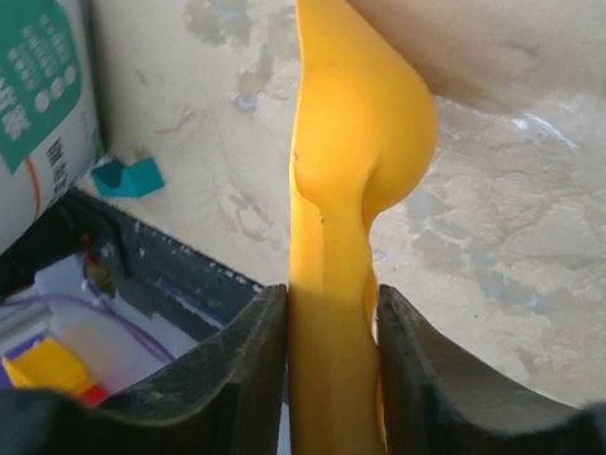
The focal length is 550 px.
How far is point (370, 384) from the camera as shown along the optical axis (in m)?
0.117

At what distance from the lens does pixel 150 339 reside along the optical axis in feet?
2.033

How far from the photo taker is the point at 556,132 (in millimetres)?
200

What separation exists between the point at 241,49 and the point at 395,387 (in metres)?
0.241

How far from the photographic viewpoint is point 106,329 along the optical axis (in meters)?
0.733

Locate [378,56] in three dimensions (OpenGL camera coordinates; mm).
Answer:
(25, 57, -182)

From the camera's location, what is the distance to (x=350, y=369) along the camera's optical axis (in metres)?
0.118

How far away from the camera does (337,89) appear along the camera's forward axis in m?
0.171

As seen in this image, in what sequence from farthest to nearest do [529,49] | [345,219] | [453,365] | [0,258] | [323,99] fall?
[0,258], [529,49], [323,99], [345,219], [453,365]

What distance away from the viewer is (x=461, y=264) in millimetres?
262

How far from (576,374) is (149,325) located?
465 millimetres

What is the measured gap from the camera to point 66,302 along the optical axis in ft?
2.658

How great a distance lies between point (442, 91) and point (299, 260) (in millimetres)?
124

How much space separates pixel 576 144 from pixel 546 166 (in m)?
0.015

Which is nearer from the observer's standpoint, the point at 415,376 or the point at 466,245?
the point at 415,376

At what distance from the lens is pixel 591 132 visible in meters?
0.191

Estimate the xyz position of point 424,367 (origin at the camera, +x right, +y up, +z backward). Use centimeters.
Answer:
(2.0, -2.3, -9.0)

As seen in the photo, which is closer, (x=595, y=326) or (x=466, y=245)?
(x=595, y=326)

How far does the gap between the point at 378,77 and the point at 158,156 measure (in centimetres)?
28.6

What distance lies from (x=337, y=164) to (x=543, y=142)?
3.86 inches

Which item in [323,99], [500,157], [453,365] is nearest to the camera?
[453,365]

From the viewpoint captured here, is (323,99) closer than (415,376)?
No

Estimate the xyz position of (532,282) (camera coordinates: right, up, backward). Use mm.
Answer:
(102, -24, -238)
